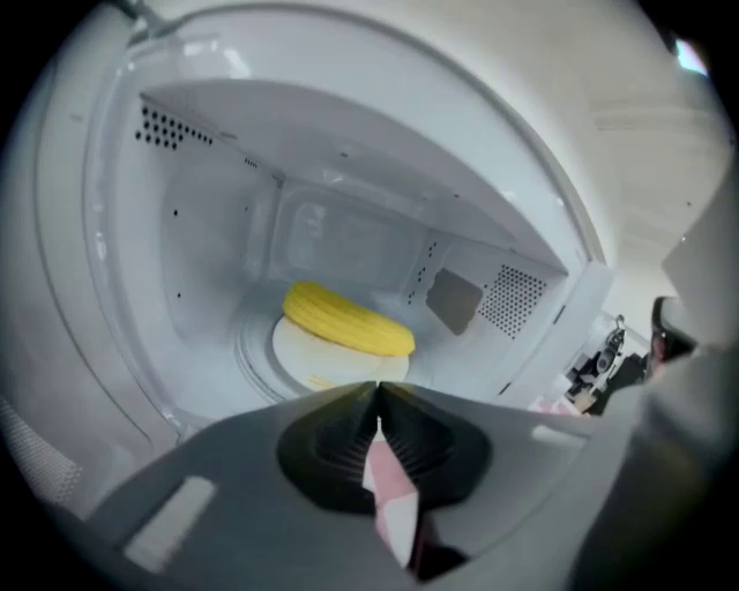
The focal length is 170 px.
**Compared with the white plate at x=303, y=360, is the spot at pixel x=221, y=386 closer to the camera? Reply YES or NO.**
YES

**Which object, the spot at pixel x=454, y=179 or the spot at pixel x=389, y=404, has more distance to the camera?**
spot at pixel x=389, y=404

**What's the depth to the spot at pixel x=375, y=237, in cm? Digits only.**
31.7

